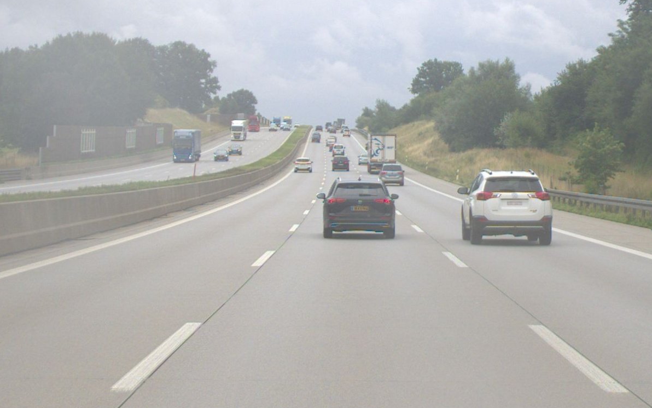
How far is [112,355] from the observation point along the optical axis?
1585 centimetres

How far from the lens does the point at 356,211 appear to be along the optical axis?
42.6 meters

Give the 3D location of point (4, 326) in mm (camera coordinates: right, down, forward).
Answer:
(-3133, 1187, 18335)

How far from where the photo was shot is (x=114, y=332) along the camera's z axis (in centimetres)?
1797

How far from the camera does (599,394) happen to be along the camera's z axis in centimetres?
1317

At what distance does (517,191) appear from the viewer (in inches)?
1558

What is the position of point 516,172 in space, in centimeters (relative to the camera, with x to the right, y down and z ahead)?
(408, -66, 4001)

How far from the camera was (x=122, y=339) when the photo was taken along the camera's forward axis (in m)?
17.4

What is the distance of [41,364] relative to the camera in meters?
15.1

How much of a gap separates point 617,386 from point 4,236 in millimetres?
21818

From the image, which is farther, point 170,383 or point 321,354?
point 321,354

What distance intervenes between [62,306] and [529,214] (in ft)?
64.6

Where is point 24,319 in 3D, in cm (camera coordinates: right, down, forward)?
(-313, 119, 1954)

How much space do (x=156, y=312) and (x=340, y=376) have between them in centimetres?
672

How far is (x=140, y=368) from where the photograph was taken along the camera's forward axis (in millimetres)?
14672

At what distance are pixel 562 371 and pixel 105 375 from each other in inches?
141

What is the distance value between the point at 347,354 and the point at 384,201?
26574 millimetres

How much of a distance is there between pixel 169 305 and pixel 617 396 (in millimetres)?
9373

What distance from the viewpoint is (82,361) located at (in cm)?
1533
